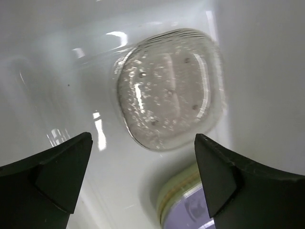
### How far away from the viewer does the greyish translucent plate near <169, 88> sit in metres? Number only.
0.249

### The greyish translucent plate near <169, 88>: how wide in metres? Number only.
0.149

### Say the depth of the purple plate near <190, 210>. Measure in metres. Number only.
0.295

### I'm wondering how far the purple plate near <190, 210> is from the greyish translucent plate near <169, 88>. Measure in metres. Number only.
0.196

